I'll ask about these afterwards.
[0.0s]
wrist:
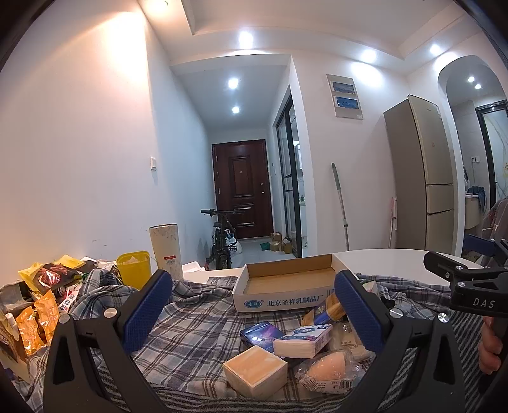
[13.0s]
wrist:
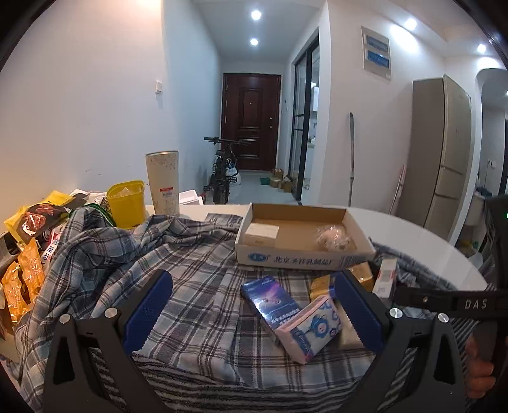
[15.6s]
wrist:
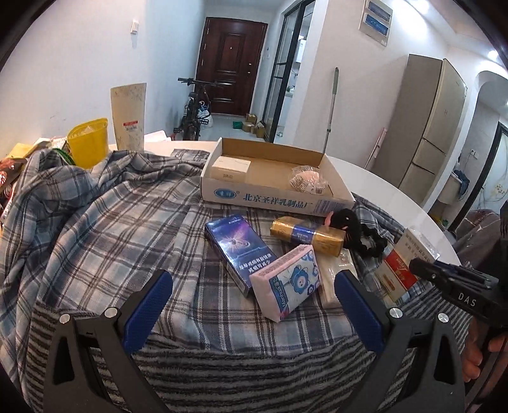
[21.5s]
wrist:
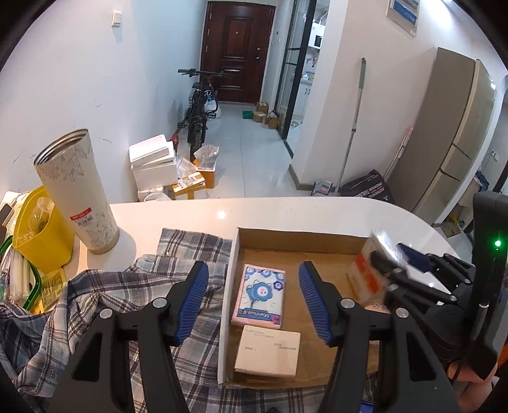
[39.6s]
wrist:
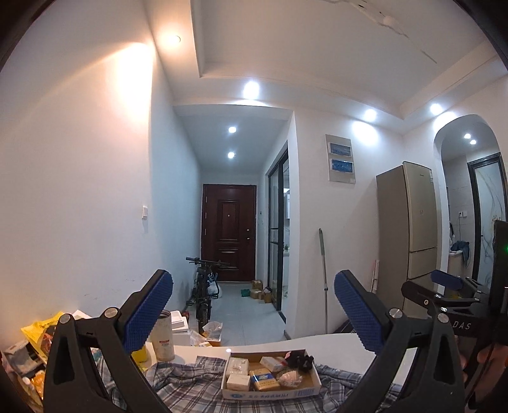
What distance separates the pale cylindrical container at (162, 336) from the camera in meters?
About 0.451m
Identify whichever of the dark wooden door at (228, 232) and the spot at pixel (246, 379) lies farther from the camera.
The dark wooden door at (228, 232)
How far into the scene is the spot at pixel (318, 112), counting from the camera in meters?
About 1.851m
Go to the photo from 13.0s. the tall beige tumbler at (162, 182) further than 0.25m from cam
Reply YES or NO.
YES
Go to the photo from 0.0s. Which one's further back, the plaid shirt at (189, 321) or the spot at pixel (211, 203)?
The spot at pixel (211, 203)
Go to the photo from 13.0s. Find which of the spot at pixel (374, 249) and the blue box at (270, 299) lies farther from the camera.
The spot at pixel (374, 249)
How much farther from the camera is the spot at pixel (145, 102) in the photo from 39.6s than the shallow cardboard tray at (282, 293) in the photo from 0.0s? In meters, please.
0.741m
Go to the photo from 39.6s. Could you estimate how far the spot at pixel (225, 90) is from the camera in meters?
About 1.627m
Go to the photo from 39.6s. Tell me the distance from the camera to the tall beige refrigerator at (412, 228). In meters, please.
About 1.309m
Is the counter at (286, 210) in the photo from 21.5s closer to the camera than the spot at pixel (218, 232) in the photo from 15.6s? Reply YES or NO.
NO
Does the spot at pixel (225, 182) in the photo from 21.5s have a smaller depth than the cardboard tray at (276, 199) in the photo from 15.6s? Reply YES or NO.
NO
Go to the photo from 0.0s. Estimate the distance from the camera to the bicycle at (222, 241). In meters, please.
About 2.575m
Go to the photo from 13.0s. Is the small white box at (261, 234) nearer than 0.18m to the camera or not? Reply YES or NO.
NO
